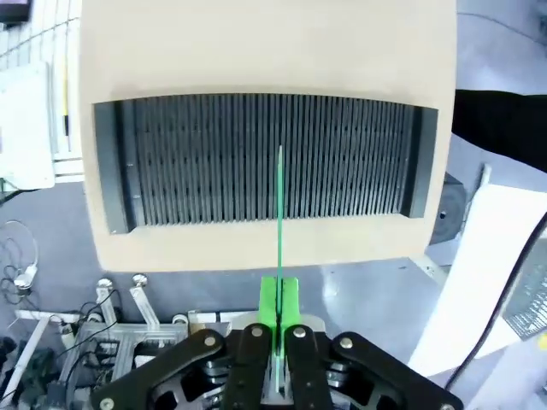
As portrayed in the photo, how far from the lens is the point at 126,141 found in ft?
1.19

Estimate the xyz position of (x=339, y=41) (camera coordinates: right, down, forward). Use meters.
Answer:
(0.096, -0.245, 0.383)

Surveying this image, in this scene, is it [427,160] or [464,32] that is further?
[464,32]

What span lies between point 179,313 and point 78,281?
23.01 inches

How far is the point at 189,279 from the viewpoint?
1.48 meters

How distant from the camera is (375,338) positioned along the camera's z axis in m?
1.94

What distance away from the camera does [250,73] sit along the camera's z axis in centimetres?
38.2

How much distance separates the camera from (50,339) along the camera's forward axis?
144.5 centimetres

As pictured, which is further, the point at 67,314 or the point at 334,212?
the point at 67,314

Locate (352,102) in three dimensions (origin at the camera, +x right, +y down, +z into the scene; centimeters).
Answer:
(11.2, -15.6, 40.1)

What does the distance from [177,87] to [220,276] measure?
1.25m

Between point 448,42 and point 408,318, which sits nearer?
point 448,42

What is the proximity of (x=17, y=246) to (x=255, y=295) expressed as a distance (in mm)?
1351

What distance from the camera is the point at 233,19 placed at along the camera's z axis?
1.142ft

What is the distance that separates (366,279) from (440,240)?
618mm

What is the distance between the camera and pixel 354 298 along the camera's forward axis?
1.75 m

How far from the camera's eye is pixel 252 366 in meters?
0.09
